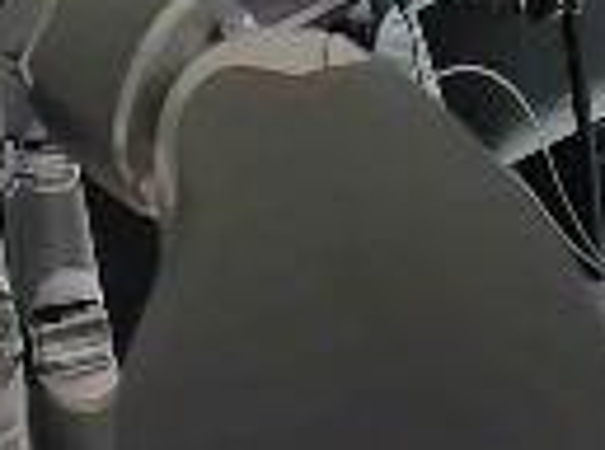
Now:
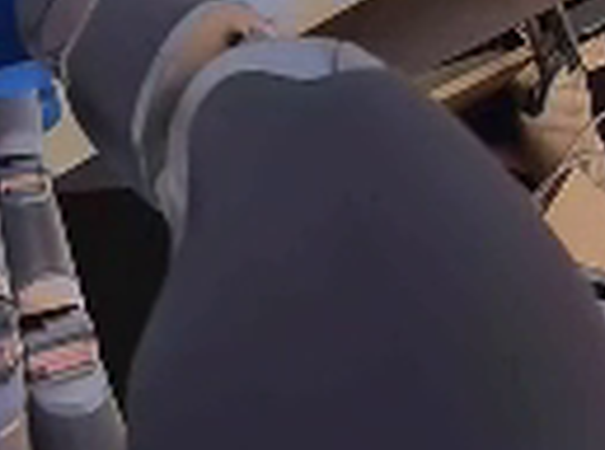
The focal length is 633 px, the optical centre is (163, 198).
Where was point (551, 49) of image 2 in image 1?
out of view
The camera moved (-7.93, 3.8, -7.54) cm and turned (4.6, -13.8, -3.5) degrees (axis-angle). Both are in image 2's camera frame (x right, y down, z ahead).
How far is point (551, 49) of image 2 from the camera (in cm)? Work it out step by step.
Match in image 1: out of view, so can't triangulate
Depth ≈ 124.2 cm
